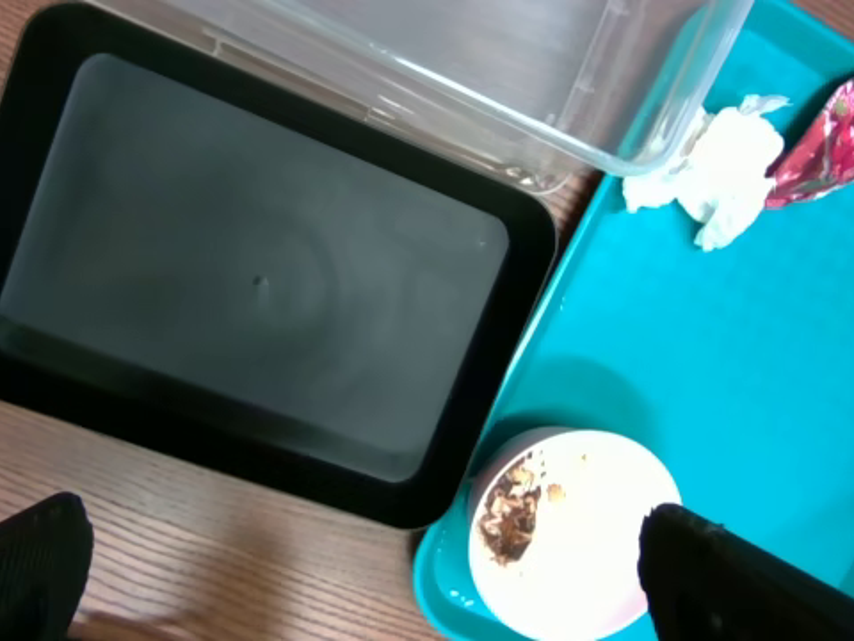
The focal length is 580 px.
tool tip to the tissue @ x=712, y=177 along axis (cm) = 24.6
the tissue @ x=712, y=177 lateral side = right
